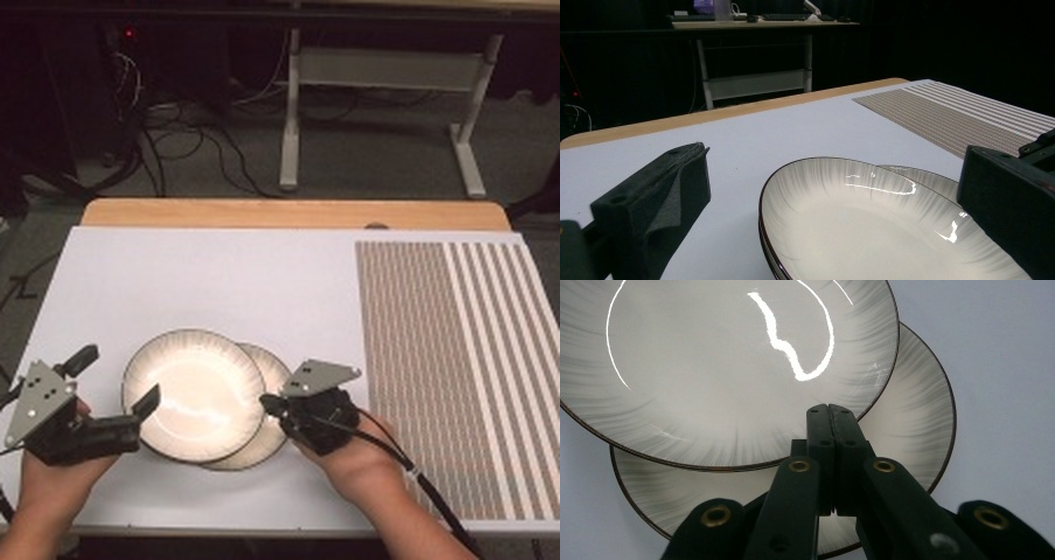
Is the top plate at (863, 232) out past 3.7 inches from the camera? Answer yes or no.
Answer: yes
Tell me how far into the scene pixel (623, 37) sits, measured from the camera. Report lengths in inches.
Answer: about 35.0 inches
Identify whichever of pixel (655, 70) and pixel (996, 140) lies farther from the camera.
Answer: pixel (655, 70)
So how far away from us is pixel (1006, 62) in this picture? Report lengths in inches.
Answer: about 32.3 inches
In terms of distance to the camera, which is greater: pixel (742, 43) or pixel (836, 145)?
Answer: pixel (742, 43)
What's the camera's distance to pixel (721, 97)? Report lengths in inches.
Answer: about 67.6 inches
